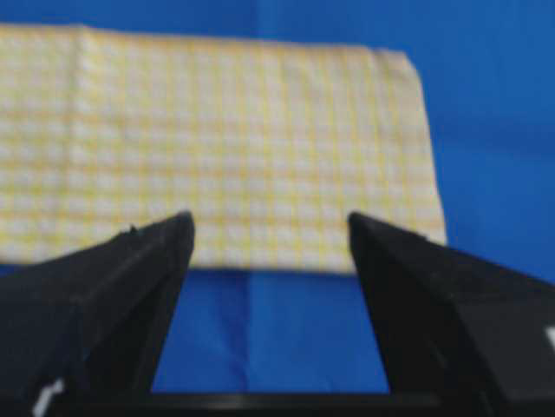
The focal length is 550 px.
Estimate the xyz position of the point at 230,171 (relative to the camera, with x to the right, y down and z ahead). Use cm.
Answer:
(-2.0, -1.8, 30.0)

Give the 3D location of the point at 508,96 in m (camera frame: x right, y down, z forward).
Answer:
(0.159, -0.072, 0.364)

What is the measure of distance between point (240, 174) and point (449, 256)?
0.194 m

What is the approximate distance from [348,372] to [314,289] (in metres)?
0.046

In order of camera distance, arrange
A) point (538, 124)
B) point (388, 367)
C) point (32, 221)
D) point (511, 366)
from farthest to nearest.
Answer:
1. point (538, 124)
2. point (32, 221)
3. point (388, 367)
4. point (511, 366)

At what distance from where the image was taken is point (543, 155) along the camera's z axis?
352 millimetres

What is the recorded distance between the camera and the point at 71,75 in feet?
1.025

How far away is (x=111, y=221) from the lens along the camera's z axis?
0.277 m

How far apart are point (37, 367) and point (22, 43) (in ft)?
0.917

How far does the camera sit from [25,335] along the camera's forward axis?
9.0 cm

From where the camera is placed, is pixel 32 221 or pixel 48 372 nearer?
pixel 48 372

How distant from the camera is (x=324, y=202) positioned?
0.996 feet

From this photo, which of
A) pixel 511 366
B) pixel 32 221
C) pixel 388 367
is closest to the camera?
pixel 511 366

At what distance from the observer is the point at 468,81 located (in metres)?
0.363

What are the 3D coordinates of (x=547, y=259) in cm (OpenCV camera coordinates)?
(16.7, 3.2, 32.7)

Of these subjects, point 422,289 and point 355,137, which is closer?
point 422,289

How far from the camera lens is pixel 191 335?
27.9 centimetres

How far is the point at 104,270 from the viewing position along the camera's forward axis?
108 millimetres

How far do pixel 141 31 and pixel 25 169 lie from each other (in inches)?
4.34

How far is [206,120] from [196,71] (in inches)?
1.21

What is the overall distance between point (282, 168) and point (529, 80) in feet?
0.630

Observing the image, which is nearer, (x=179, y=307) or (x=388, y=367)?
(x=388, y=367)

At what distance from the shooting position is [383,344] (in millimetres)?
133
